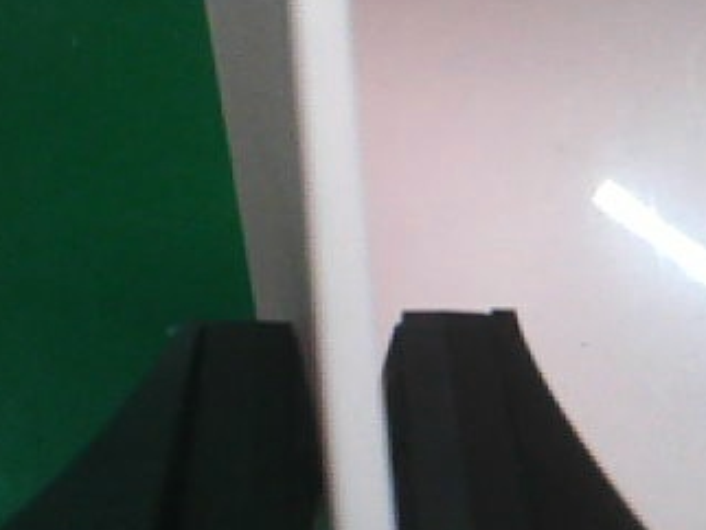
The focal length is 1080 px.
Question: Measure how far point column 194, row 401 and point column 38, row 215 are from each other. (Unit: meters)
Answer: 0.362

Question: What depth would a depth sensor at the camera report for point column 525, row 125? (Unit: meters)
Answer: 0.211

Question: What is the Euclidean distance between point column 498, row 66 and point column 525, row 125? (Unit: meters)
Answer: 0.013

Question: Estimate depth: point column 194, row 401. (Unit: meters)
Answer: 0.098

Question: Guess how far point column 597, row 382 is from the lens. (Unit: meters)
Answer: 0.215

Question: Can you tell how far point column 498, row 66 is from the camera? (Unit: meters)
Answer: 0.210

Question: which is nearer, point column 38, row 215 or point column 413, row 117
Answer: point column 413, row 117

